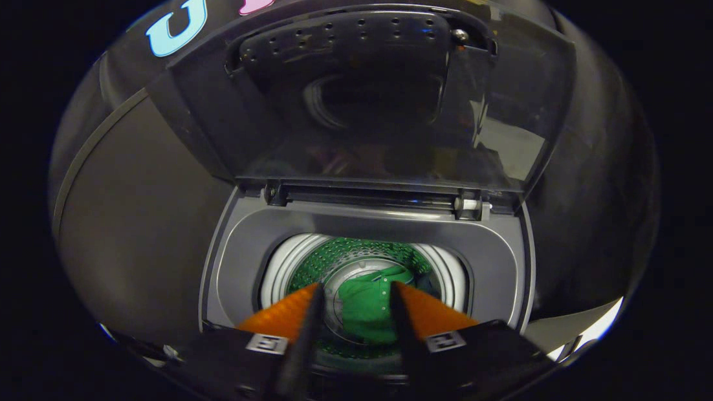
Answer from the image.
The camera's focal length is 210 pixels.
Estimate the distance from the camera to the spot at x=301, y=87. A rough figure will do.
0.13 m
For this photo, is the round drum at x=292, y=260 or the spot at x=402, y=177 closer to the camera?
The spot at x=402, y=177
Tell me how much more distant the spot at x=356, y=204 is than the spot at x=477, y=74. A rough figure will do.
0.14 m
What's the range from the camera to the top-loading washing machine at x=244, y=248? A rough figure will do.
0.24 m
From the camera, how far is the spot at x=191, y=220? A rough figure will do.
0.22 m
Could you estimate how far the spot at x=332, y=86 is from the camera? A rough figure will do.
0.13 m
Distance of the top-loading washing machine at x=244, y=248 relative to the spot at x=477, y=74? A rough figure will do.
0.32 m
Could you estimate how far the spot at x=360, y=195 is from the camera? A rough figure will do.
0.24 m
